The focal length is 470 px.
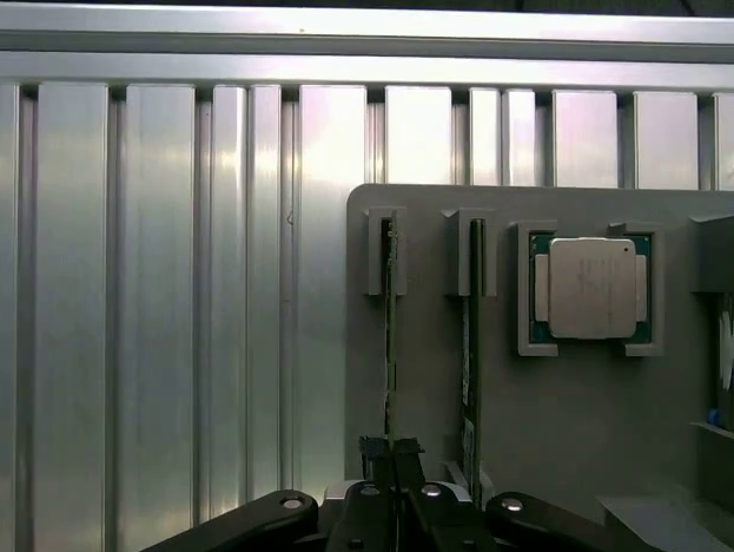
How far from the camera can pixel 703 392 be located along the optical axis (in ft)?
0.69

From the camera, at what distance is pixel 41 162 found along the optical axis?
210 millimetres

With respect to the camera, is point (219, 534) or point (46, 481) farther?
point (46, 481)

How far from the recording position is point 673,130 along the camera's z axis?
221mm

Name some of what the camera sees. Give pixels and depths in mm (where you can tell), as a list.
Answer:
- grey holder [546,428]: 207 mm
- ram [391,333]

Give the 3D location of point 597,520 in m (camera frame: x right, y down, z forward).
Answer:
(0.105, 0.111, 0.207)

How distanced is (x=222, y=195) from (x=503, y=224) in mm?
129

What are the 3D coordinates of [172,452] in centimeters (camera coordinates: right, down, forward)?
(-8.8, 8.0, 20.9)

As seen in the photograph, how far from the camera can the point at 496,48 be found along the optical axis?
221 millimetres

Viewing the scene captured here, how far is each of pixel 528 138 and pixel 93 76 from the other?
0.20 m

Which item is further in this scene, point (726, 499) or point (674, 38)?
point (674, 38)

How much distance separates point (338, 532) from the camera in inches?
3.49

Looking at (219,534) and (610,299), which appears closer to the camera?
(219,534)

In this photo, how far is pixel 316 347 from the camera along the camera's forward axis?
0.689 ft

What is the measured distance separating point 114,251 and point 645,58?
26.9 cm

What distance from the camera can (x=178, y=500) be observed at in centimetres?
20.9

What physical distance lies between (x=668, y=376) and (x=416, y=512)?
168mm

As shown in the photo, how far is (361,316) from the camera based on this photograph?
0.21 m
